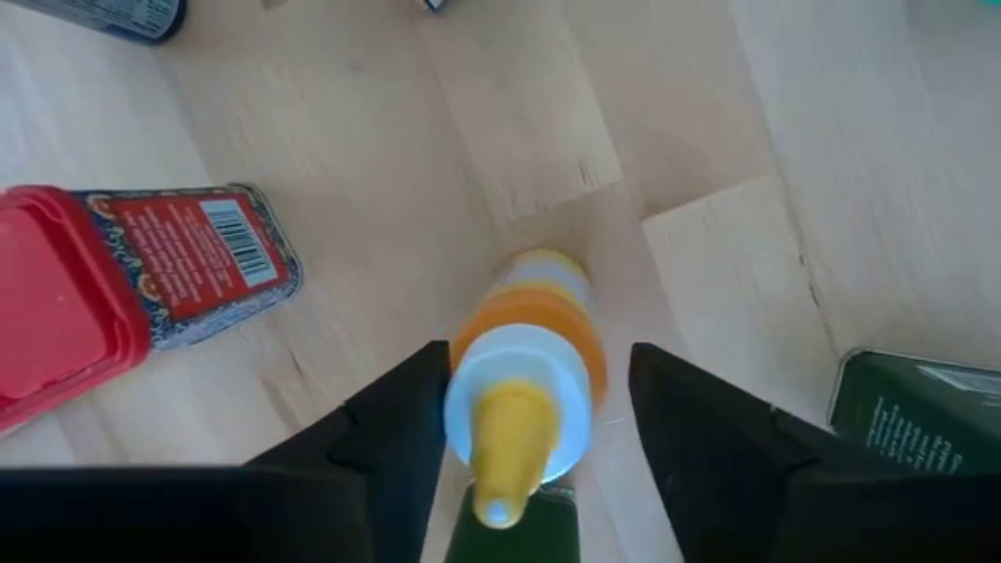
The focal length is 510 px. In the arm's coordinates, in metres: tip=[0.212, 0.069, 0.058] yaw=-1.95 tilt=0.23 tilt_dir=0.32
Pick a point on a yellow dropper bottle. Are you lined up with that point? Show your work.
Yellow dropper bottle: pixel (521, 390)
Spot straight below the gripper: (547, 364)
Gap right in the image ≈ -0.003 m
Gap up in the image ≈ 0.004 m
Image right, in the arm's axes = (cos(yaw), sin(yaw)) = (cos(-1.95), sin(-1.95)) = (-0.370, -0.929)
Image up, in the arm's axes = (-sin(yaw), cos(yaw)) = (0.929, -0.370)
Move = gap right · image right + gap up · image up = -0.003 · (-0.370, -0.929) + 0.004 · (0.929, -0.370) = (0.005, 0.001) m
Goal = tip + move = (0.212, 0.069) + (0.005, 0.001) = (0.217, 0.070) m
Length of the move = √(0.005² + 0.001²) = 0.005 m
Lined up (within 0.02 m)? 0.005 < 0.02, so yes
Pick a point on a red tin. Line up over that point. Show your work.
Red tin: pixel (127, 282)
Spot straight below the gripper: (547, 364)
Gap right in the image ≈ -0.100 m
Gap up in the image ≈ 0.015 m
Image right, in the arm's axes = (cos(yaw), sin(yaw)) = (cos(-1.95), sin(-1.95)) = (-0.370, -0.929)
Image up, in the arm's axes = (-sin(yaw), cos(yaw)) = (0.929, -0.370)
Move = gap right · image right + gap up · image up = -0.100 · (-0.370, -0.929) + 0.015 · (0.929, -0.370) = (0.051, 0.087) m
Goal = tip + move = (0.212, 0.069) + (0.051, 0.087) = (0.263, 0.156) m
Length of the move = √(0.051² + 0.087²) = 0.101 m
Lined up before the move (within 0.02 m)? 0.101 ≥ 0.02, so no
